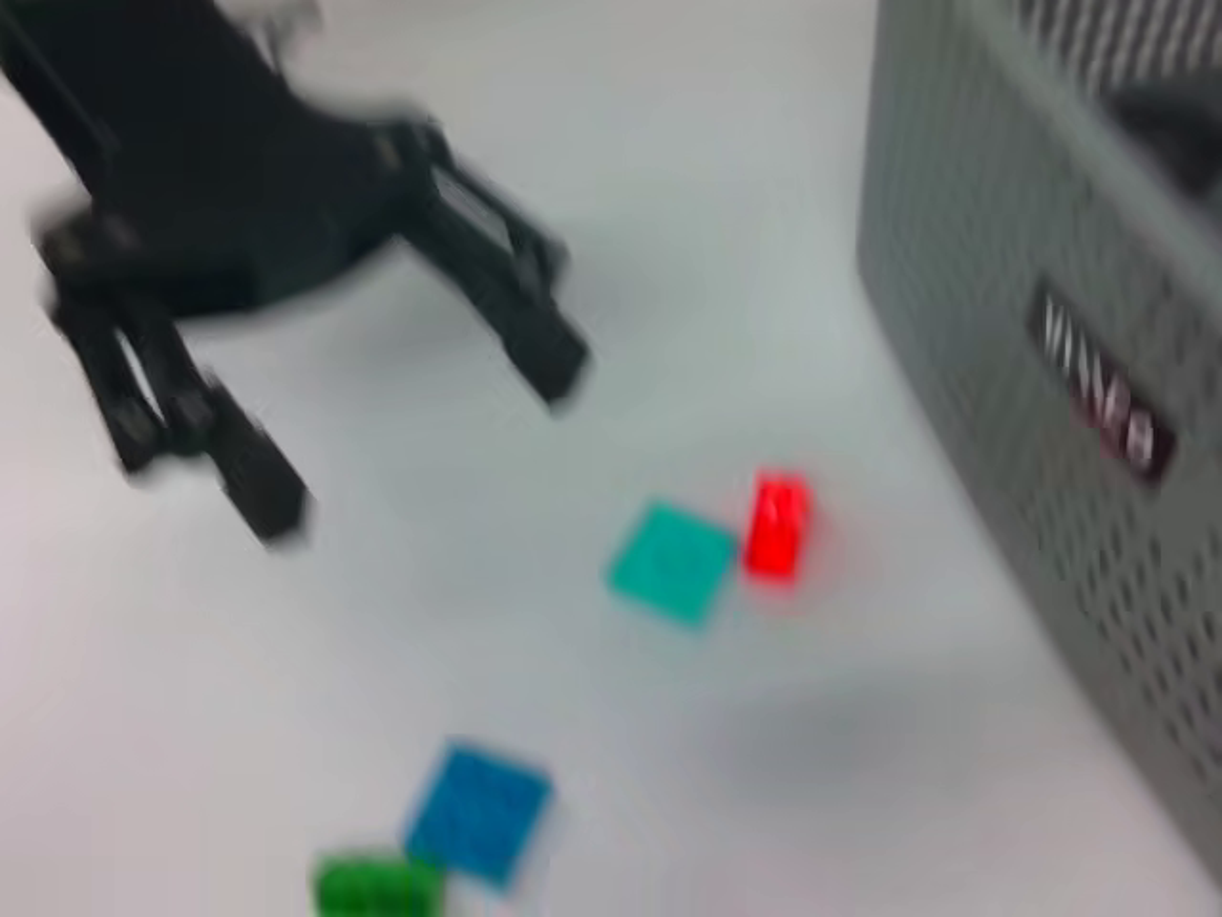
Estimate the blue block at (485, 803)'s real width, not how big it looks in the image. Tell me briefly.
Maybe 1.1 inches.
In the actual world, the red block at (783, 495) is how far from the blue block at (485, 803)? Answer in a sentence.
I'd say 4.9 inches.
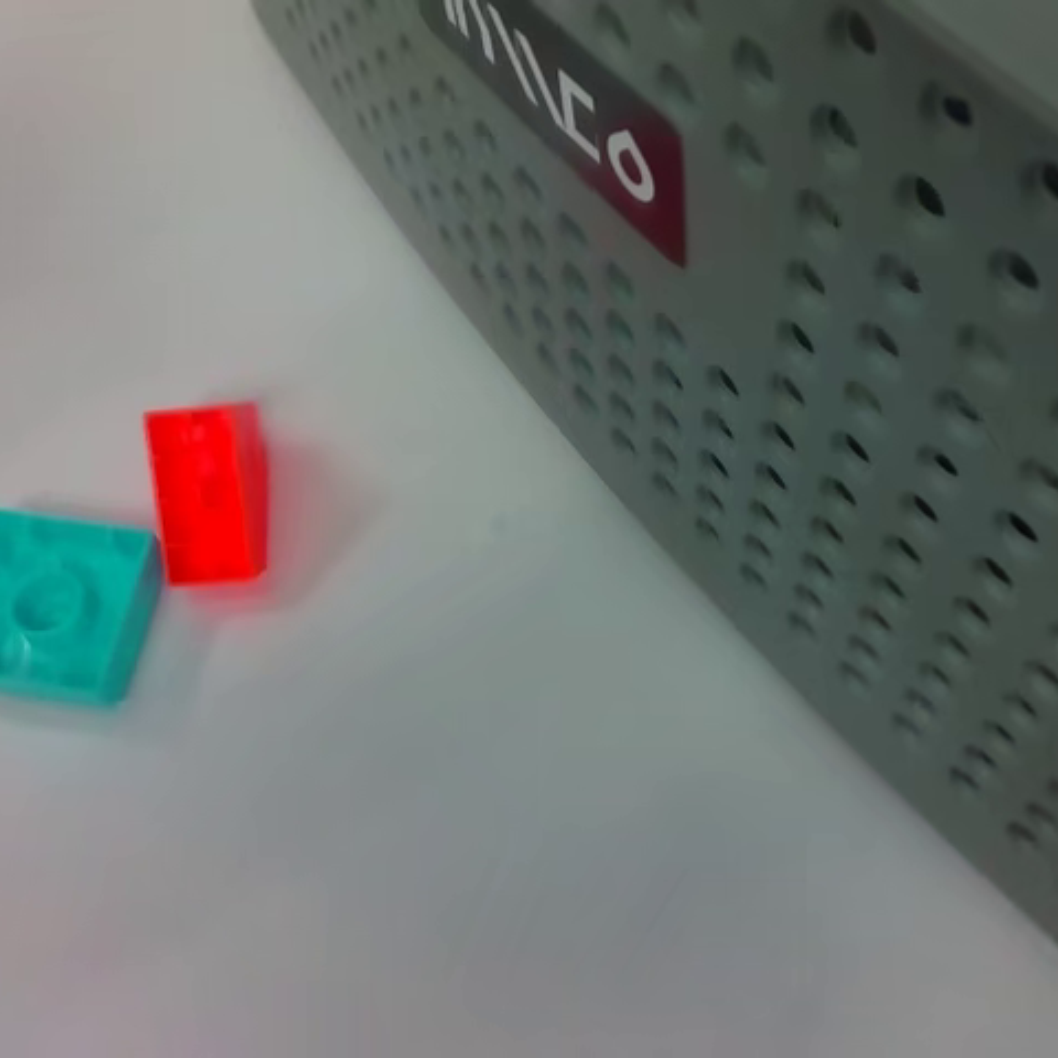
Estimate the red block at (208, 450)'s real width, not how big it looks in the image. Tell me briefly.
Maybe 0.7 inches.
